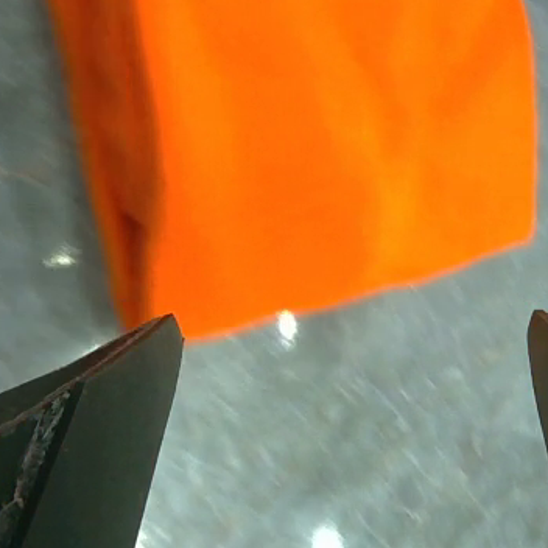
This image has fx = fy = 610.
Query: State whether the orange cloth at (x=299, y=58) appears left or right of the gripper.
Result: left
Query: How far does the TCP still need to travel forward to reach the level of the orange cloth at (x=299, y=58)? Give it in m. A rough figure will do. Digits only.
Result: 0.10
